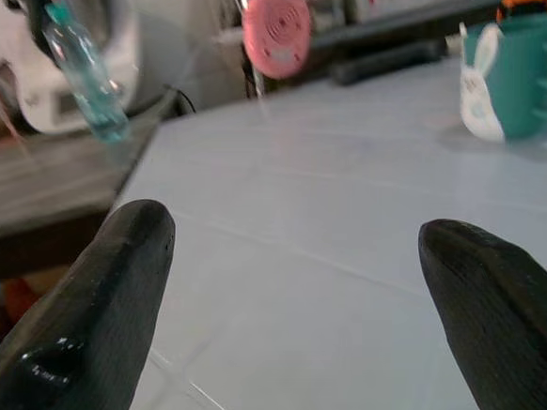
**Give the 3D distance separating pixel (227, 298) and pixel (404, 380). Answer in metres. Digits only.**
0.114

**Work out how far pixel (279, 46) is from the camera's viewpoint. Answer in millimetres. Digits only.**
650

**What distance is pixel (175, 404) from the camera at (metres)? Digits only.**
0.179

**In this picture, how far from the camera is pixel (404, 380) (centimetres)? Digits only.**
16.3

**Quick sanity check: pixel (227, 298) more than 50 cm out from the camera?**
No

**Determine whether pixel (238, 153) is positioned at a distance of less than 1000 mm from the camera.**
Yes

